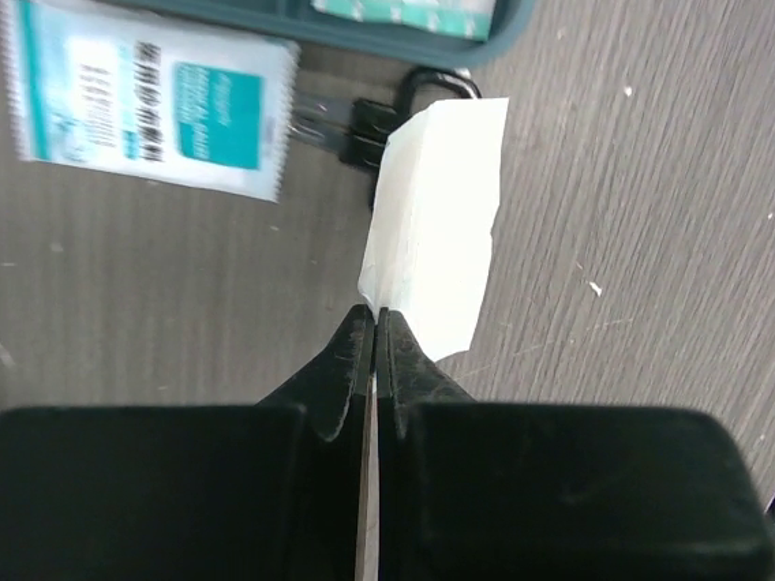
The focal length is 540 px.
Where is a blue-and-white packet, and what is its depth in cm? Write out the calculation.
Pixel: (120, 90)
Opposite edges: (6, 68), (289, 116)
Span in pixels = sqrt((289 - 6)**2 + (116 - 68)**2) = 287 px
Physical span ~ 10.8 cm
Distance from the camera = focal length * physical span / span in pixels = 540 * 10.8 / 287 = 20.3 cm
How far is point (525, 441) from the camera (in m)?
0.033
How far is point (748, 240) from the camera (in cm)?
21.3
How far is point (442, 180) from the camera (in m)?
0.146
